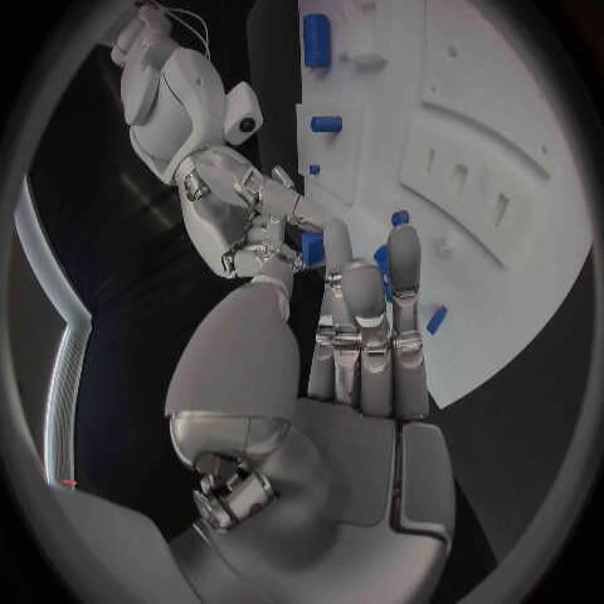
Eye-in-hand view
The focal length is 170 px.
Estimate the distance from the camera to pixel x=428, y=335.
approximately 178 mm
For my depth test, please say which of pixel x=400, y=190 and pixel x=324, y=190 is the farther object.
pixel x=324, y=190
Estimate the distance from the camera to pixel x=340, y=150.
approximately 186 mm
Measure the straight-line distance from pixel x=400, y=190 to pixel x=316, y=126.
approximately 109 mm
How far does the camera sit from pixel x=316, y=126?
approximately 154 mm
Pixel x=191, y=311 is how far from the camera?
approximately 881 mm
Estimate depth: pixel x=453, y=230.
approximately 113 mm
